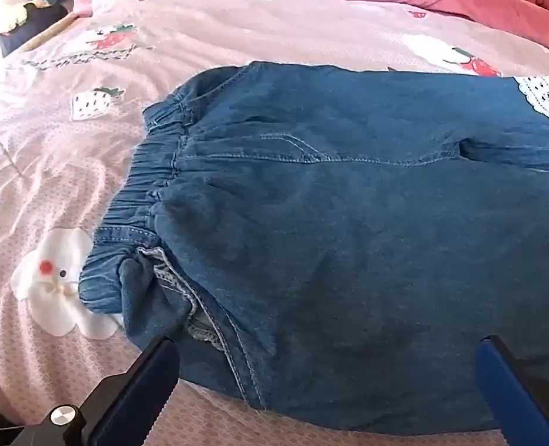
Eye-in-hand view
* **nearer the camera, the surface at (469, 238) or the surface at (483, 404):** The surface at (483, 404).
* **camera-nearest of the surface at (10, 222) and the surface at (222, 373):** The surface at (222, 373).
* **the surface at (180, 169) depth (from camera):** 9.2 inches.
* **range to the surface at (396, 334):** 6.5 inches.
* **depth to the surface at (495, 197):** 8.8 inches.
